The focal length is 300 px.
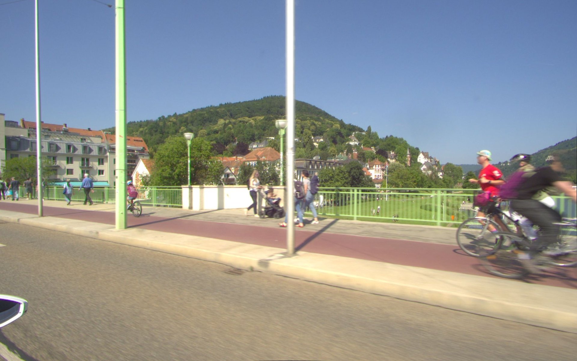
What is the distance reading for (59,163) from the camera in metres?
66.5

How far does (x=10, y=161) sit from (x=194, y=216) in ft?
207

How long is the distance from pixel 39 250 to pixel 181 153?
4310cm

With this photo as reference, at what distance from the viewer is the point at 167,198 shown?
15154mm

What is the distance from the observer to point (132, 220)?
34.2 ft

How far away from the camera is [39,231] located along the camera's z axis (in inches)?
375

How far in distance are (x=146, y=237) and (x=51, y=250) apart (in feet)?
6.70

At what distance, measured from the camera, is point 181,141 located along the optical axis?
1917 inches

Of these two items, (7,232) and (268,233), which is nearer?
(268,233)

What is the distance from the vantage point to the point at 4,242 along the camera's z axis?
7780mm

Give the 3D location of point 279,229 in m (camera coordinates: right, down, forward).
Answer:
(-0.24, 1.16, 8.12)

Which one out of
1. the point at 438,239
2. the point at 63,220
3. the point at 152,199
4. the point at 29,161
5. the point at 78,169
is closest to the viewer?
the point at 438,239

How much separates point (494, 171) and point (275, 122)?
7.38m

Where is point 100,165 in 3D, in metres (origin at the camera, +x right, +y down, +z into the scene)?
(-46.28, -4.74, 72.37)

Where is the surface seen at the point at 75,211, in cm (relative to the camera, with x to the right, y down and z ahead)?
(-969, 112, 1343)

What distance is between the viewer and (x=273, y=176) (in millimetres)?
68172

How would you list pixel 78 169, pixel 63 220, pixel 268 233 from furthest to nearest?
pixel 78 169
pixel 63 220
pixel 268 233

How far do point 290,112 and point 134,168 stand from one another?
3293 inches

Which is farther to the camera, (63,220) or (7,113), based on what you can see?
(7,113)

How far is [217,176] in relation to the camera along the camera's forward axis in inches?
2067

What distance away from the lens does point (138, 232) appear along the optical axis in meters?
8.02

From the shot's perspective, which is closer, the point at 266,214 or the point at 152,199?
the point at 266,214

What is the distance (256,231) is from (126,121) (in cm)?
510
